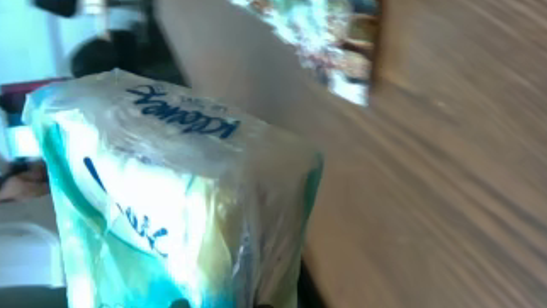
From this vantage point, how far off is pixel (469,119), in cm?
24.3
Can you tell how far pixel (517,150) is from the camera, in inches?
8.6
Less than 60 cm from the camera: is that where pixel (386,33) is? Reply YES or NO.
YES.
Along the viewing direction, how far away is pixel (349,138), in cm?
35.7
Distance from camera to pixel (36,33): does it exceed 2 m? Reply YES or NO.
YES.
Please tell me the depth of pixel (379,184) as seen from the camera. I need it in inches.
12.8
